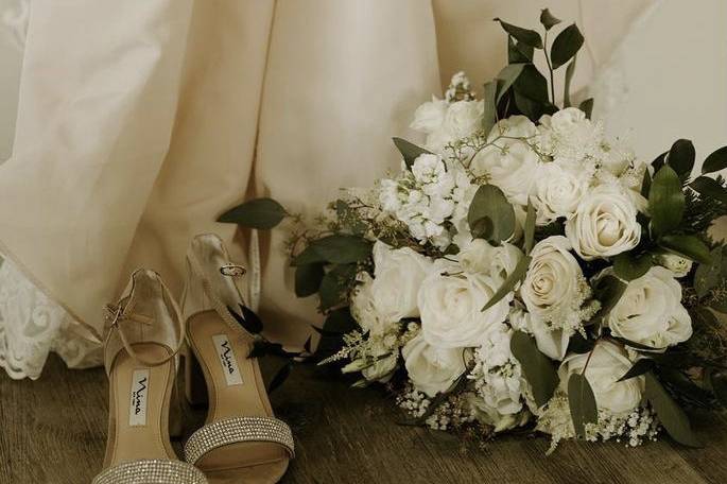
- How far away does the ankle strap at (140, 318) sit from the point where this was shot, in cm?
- 118 cm.
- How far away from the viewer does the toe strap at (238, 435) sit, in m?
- 1.13 m.
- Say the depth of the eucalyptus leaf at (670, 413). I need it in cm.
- 116 cm.
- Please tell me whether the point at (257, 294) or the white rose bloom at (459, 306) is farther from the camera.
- The point at (257, 294).
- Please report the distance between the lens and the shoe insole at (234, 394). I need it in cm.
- 119 cm.
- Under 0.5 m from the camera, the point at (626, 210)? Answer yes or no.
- No.
